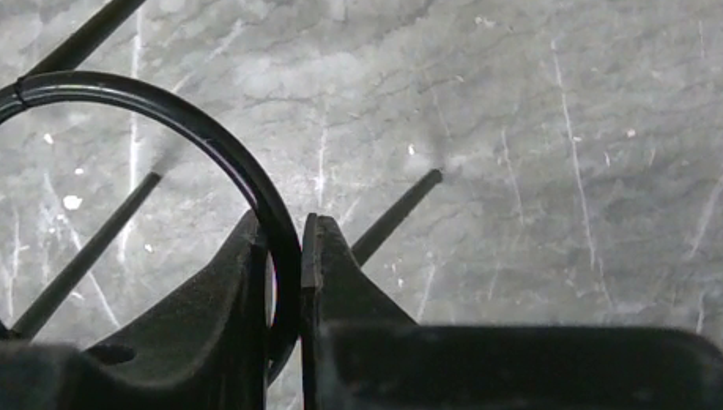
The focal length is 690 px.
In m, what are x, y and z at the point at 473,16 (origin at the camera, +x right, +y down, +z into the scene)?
(0.038, -0.064, 0.232)

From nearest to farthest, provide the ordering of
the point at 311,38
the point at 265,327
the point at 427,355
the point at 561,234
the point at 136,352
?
1. the point at 427,355
2. the point at 136,352
3. the point at 265,327
4. the point at 311,38
5. the point at 561,234

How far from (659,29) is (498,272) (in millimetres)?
106

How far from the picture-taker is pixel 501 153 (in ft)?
0.83

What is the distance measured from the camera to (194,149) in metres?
0.27

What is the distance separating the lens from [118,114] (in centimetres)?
26.2

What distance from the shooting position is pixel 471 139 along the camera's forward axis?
251 millimetres

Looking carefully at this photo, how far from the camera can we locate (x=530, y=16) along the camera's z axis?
229 mm

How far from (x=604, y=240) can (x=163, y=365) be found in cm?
22.1

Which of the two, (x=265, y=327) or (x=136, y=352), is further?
(x=265, y=327)

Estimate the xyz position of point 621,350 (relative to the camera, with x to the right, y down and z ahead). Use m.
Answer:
(0.013, 0.007, 0.036)

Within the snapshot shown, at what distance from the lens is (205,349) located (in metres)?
0.08

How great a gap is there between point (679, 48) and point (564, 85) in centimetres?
3.8

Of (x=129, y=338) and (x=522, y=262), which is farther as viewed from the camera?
(x=522, y=262)

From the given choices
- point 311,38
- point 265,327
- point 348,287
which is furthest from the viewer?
point 311,38

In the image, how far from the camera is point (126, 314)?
0.30 m

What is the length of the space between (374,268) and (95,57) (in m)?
0.14

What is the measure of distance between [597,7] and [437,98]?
61 millimetres

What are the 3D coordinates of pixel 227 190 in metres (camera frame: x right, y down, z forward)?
(-0.054, -0.006, 0.271)

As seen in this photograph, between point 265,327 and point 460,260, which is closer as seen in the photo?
point 265,327

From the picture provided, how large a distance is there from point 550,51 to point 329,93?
0.08 metres

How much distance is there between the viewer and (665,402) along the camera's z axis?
0.04 metres

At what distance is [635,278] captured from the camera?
0.878 feet
